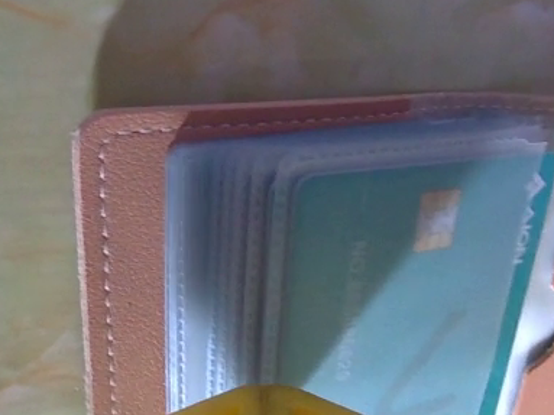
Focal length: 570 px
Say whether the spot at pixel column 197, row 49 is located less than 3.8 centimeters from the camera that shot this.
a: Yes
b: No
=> b: No
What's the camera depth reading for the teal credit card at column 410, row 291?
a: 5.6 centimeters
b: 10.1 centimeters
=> b: 10.1 centimeters
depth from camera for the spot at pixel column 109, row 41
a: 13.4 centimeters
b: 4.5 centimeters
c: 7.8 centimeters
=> c: 7.8 centimeters
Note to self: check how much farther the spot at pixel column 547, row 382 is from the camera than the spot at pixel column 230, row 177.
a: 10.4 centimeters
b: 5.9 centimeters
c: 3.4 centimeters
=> b: 5.9 centimeters
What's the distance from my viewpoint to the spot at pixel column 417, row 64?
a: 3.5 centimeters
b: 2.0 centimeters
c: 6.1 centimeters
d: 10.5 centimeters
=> d: 10.5 centimeters
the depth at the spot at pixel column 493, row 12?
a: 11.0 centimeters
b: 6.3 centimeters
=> a: 11.0 centimeters
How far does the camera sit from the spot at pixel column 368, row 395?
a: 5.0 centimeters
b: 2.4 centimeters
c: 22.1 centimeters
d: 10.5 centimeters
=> d: 10.5 centimeters
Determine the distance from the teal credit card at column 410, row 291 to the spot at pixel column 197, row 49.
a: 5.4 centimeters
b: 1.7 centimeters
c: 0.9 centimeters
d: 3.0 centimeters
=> a: 5.4 centimeters
